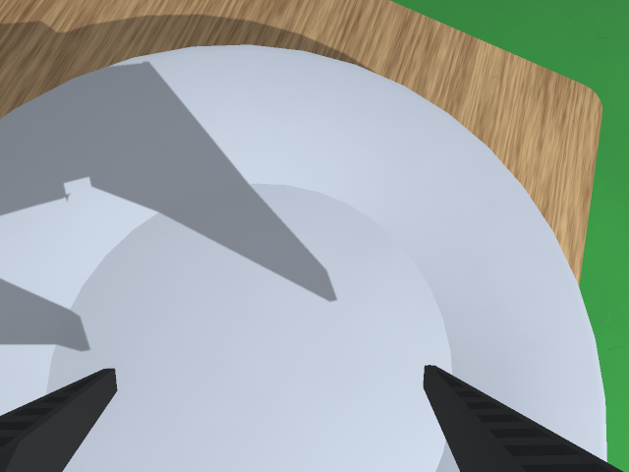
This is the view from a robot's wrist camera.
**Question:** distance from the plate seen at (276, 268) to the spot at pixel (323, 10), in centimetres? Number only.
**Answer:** 12.8

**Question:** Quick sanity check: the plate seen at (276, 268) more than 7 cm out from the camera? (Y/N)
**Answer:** Y

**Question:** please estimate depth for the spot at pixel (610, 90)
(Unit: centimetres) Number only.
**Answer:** 18.9

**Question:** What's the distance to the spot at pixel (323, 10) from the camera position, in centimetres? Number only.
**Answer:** 16.9

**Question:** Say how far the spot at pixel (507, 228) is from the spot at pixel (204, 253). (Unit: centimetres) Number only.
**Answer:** 12.1

